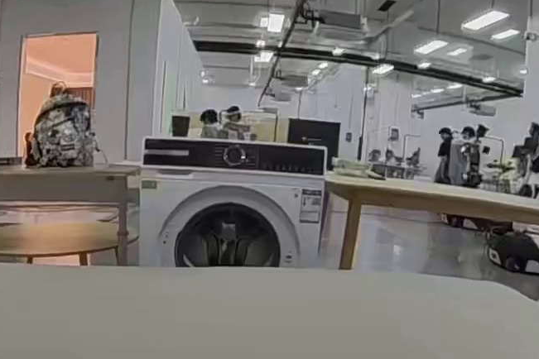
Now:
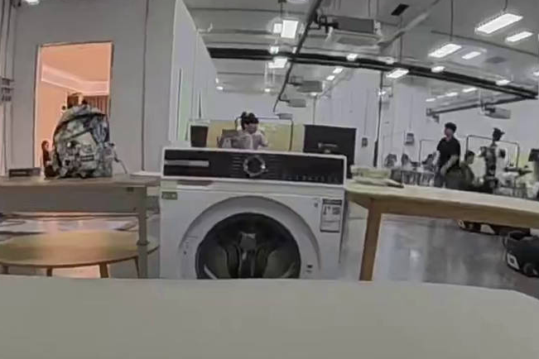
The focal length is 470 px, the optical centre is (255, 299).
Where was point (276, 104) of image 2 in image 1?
[261, 98]
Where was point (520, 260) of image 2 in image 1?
[502, 256]
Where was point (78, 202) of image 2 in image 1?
[58, 191]
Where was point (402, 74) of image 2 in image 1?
[388, 70]
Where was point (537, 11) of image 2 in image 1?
[524, 10]
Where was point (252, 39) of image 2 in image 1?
[238, 33]
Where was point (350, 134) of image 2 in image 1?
[335, 128]
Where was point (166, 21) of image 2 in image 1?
[152, 13]
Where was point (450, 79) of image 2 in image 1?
[436, 76]
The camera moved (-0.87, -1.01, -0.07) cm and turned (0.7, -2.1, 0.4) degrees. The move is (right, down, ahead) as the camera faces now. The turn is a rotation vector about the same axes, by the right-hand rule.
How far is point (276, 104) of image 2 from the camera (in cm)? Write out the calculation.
Match in image 1: (261, 98)
Lens distortion: too large to triangulate
Depth by eye: about 785.5 cm
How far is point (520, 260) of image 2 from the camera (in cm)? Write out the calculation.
Match in image 1: (502, 256)
Lens distortion: too large to triangulate
Depth by eye: about 379.4 cm
